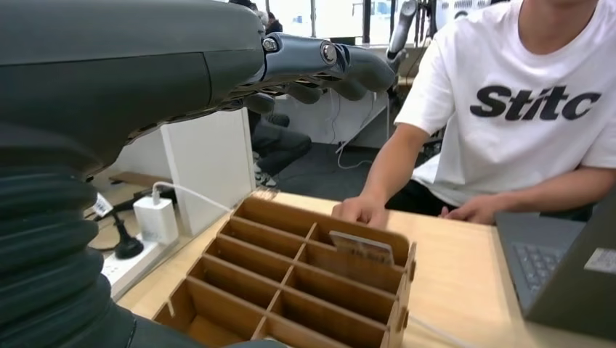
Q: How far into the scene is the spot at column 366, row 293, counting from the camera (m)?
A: about 0.267 metres
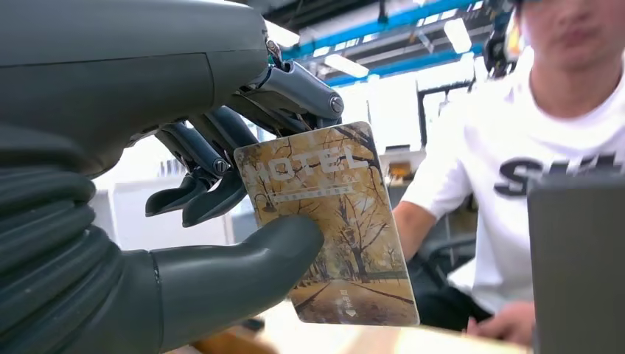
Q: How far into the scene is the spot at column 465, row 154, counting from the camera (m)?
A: about 0.617 metres
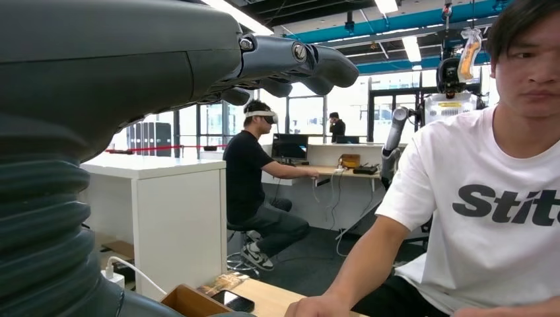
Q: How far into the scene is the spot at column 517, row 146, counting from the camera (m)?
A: about 0.567 metres
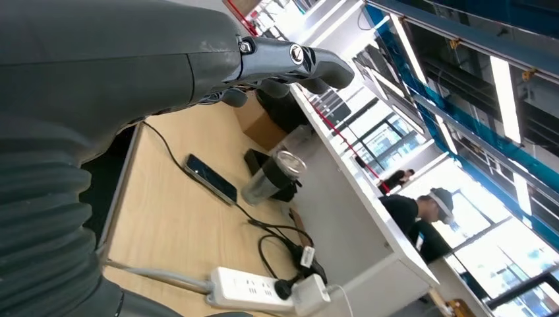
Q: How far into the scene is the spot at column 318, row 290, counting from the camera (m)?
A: about 0.504 metres
